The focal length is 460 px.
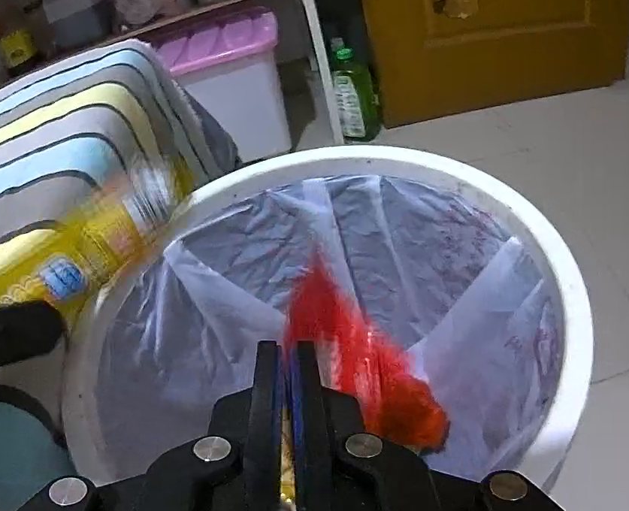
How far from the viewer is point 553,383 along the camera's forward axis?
0.512ft

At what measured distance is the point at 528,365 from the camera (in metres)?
0.202

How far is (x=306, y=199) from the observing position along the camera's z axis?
0.290 metres

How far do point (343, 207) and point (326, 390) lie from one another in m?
0.199

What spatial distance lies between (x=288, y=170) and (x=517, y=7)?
1041mm

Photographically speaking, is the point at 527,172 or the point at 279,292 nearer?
the point at 279,292

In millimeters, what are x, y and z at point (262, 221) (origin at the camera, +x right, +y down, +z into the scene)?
(-33, -22, 296)

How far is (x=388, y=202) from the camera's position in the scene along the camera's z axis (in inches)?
10.94

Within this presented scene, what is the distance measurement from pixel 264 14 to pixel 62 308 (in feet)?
3.655

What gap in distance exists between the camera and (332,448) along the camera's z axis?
0.269 ft

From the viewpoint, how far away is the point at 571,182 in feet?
2.954

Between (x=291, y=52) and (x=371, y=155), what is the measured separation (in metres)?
1.194

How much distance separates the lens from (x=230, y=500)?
7.0 centimetres

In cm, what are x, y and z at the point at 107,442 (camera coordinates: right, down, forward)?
(-8.7, 8.2, 17.3)

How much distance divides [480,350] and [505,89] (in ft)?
3.569

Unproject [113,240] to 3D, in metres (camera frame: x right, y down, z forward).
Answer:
(-0.075, -0.005, 0.160)

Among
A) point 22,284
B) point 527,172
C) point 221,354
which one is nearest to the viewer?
point 22,284

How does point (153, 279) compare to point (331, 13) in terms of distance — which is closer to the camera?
point (153, 279)

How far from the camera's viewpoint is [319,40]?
0.919m

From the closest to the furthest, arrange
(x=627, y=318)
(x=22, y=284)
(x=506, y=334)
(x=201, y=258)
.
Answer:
(x=22, y=284) < (x=506, y=334) < (x=201, y=258) < (x=627, y=318)

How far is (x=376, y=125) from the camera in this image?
1138 mm

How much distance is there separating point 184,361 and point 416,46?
98.6 cm

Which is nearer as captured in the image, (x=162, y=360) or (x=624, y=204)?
(x=162, y=360)
